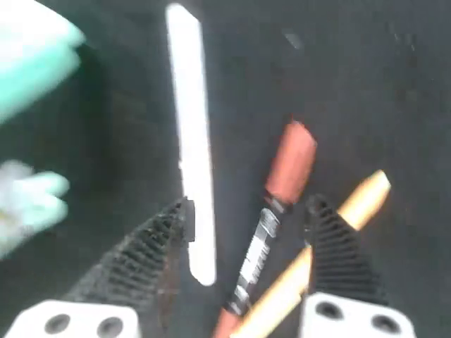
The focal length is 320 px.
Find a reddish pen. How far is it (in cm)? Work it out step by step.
Location: (289, 162)
Edge pixels: (237, 323), (305, 128)
Span in the image = √((305 − 237)² + (323 − 128)²) = 207 px
True span ≈ 12.6 cm
Distance from the camera = focal length × true span / span in the image = 320 × 12.6 / 207 = 19.5 cm
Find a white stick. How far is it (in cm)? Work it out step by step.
Location: (192, 141)
Edge pixels: (179, 145), (209, 143)
Span in the image = √((209 − 179)² + (145 − 143)²) = 30 px
True span ≈ 1.8 cm
Distance from the camera = focal length × true span / span in the image = 320 × 1.8 / 30 = 19.2 cm
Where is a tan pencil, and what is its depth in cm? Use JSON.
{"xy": [359, 201], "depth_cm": 19.3}
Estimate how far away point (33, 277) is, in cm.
18.6
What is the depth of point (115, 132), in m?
0.179
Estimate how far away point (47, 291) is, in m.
0.188
